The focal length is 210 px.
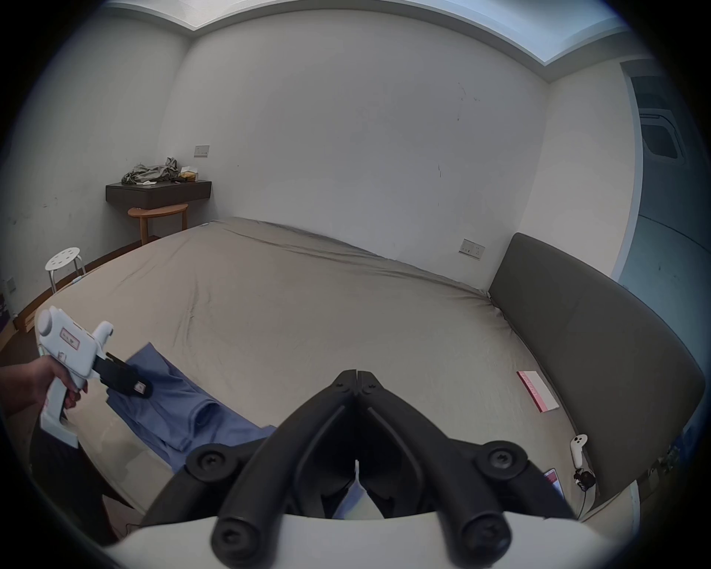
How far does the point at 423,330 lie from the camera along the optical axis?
739mm

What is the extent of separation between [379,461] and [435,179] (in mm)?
1378

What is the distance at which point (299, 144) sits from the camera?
1.137m

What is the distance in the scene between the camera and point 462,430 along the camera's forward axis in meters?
0.386

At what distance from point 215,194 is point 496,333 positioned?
209.0 centimetres

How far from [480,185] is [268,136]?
56.63 inches

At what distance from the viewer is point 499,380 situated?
0.571m

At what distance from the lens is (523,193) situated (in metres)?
1.044

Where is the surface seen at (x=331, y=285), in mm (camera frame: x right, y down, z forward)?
(-95, 3, 852)

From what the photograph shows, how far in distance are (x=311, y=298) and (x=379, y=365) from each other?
33.6 centimetres

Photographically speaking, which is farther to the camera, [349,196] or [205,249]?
[349,196]

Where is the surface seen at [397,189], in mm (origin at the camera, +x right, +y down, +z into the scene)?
(264, -586, 1198)

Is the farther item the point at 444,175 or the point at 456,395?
the point at 444,175

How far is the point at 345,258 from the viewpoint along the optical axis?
1153 mm

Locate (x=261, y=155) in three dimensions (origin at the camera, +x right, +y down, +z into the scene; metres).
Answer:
(-0.641, -0.893, 1.185)

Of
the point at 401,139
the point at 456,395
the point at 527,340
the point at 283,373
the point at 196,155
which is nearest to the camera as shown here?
the point at 283,373

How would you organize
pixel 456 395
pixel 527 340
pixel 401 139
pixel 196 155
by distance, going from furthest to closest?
pixel 196 155, pixel 401 139, pixel 527 340, pixel 456 395

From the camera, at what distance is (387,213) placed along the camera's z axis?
4.159 ft

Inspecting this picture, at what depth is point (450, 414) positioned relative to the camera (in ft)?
1.401

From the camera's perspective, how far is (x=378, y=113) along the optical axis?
1.004m

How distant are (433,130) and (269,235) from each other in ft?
3.904

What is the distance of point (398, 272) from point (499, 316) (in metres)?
0.677

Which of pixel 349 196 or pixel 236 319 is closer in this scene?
pixel 236 319
